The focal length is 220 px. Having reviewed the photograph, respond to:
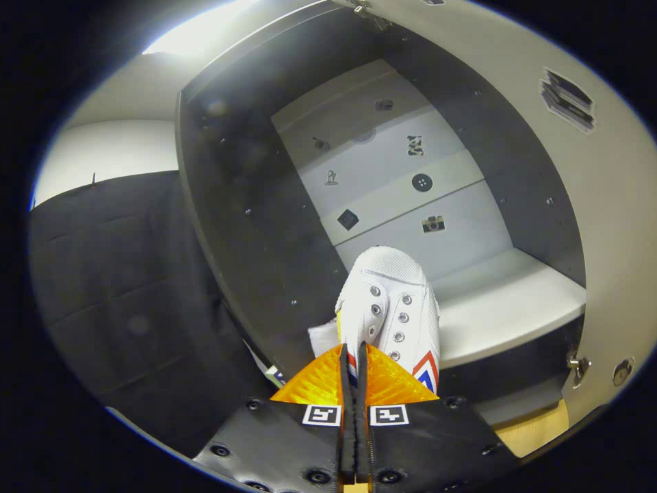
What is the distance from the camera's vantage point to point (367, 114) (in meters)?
0.406

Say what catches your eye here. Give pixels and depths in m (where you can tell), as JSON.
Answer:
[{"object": "open shoe cabinet", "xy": [256, 205], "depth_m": 0.319}, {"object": "white shelf", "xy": [509, 308], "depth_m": 0.189}, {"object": "pale back panel", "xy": [386, 171], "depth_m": 0.421}, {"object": "white sneaker", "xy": [389, 301]}, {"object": "cabinet door", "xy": [605, 226]}]

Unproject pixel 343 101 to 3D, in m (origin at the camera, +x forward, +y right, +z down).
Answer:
(0.420, 0.020, -0.389)

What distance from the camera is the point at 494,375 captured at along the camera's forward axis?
0.251 meters

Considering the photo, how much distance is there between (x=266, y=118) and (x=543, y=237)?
2.194 ft

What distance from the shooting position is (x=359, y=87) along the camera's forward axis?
0.394 m

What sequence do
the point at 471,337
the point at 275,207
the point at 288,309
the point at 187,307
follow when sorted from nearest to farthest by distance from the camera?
the point at 471,337
the point at 288,309
the point at 275,207
the point at 187,307

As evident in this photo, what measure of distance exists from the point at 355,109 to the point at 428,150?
7.80 inches

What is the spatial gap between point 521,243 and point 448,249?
0.151 meters

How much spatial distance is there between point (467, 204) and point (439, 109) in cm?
23.1

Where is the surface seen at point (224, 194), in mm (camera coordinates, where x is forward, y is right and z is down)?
(270, -139, -80)

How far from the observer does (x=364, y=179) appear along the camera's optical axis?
0.444m

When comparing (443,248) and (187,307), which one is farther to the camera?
(187,307)

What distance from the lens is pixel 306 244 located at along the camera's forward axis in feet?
1.293

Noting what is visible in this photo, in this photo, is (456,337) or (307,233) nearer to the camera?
(456,337)

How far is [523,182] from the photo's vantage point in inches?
7.72

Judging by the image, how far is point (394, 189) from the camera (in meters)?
0.422

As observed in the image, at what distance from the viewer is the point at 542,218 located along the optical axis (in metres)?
0.186
